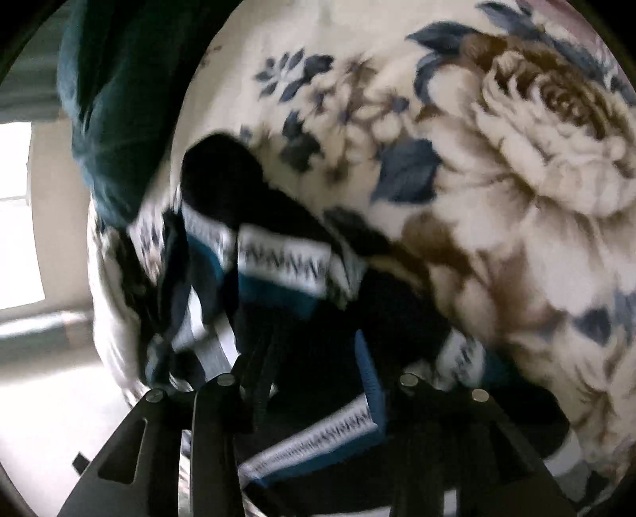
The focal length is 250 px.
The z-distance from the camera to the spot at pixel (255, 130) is 0.204 metres.
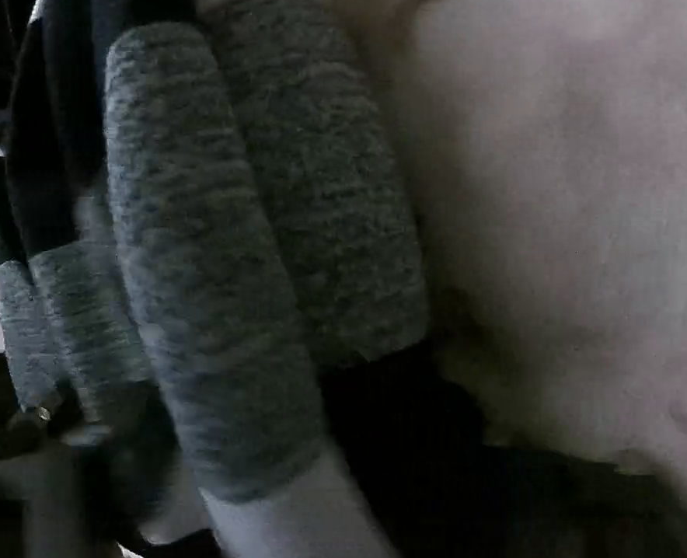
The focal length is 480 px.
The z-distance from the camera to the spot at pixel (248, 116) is 0.075 metres.
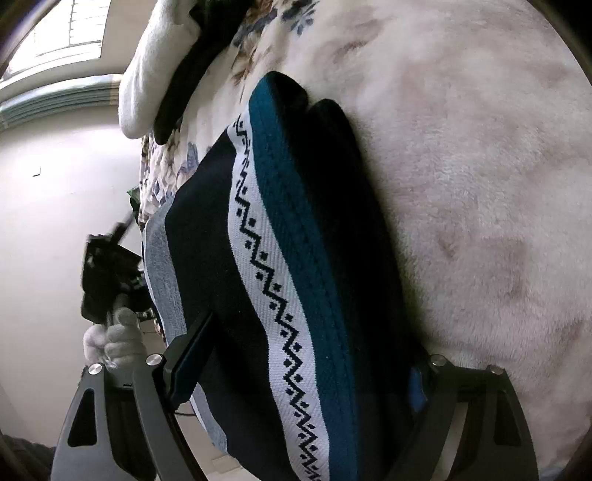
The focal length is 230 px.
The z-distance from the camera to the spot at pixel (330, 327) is 0.082 metres.
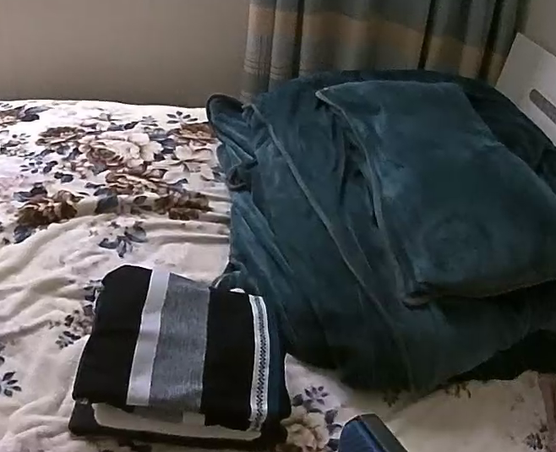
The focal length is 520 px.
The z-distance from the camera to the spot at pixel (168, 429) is 0.656 metres.
